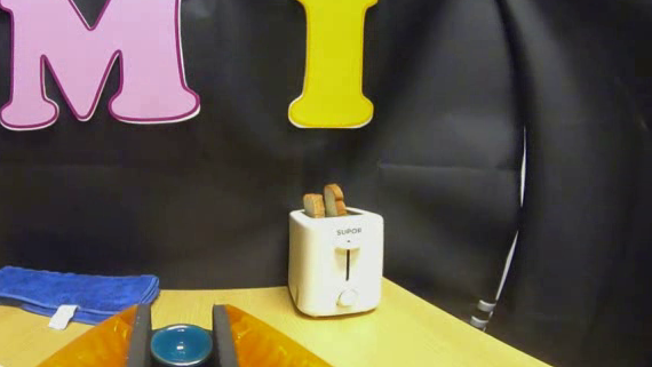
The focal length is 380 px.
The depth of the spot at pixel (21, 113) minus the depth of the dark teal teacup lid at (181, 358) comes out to 0.358 m.
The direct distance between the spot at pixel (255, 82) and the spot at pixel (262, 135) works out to 0.101 m.
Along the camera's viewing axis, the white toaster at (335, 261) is 0.485 m out.
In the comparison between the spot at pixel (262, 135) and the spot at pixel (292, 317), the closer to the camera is the spot at pixel (292, 317).
